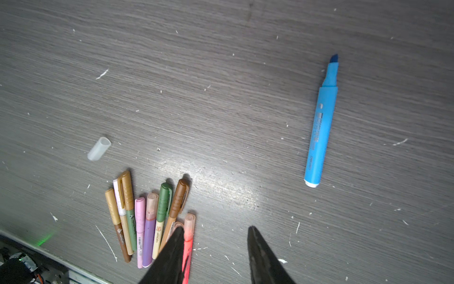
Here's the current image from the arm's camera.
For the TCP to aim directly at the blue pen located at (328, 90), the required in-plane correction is 10.1 centimeters right and 6.3 centimeters up.
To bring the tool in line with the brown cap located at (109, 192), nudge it left.
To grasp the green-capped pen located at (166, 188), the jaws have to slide left.
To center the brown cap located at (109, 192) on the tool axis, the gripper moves 17.4 centimeters left and 8.8 centimeters down.
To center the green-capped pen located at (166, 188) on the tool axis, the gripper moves 7.7 centimeters left and 6.5 centimeters down.
